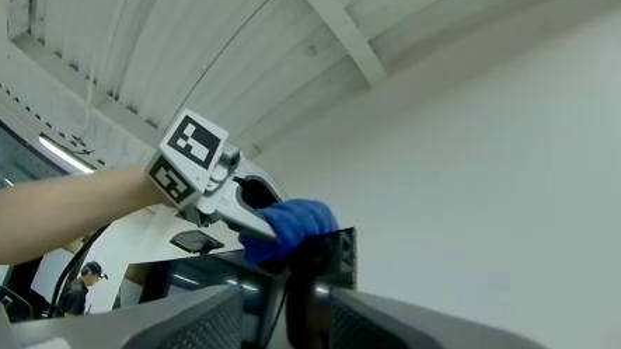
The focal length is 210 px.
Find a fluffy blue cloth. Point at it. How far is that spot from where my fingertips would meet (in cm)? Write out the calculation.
Where the fingertips would meet: at (275, 289), depth ≈ 10.7 cm
Fluffy blue cloth: at (296, 219), depth ≈ 26.6 cm
Forward = object depth - fingertip depth = 26.6 - 10.7 = 15.9 cm
Right of the fingertips ≈ 1.7 cm
Down from the fingertips ≈ -1.5 cm
Straight-line distance = √(forward² + right² + down²) = √(15.9² + 1.7² + (-1.5)²) = 16.1 cm
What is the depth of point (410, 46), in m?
0.971
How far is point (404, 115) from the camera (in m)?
0.820
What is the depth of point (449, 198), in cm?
53.8
